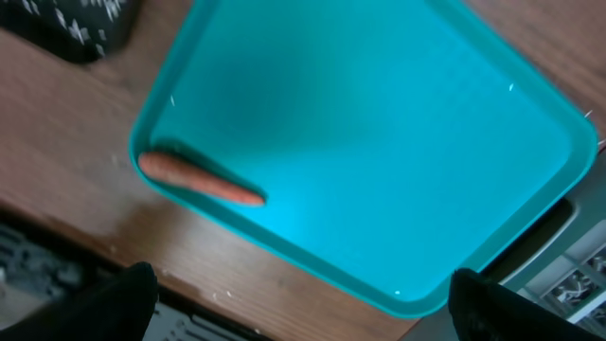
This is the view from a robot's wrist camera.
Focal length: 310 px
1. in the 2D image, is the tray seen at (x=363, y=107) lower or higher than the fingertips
higher
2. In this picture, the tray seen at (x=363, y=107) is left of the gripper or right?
right
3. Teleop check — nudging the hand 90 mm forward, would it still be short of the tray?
yes
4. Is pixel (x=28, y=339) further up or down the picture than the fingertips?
down
